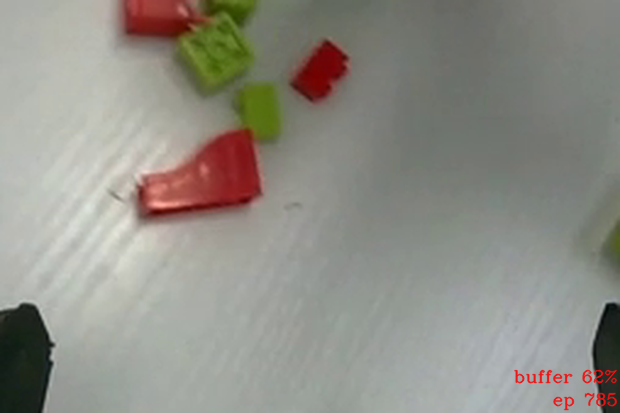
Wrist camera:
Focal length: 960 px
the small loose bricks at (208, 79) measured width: 1.9 centimeters
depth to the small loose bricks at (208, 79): 26.6 centimeters
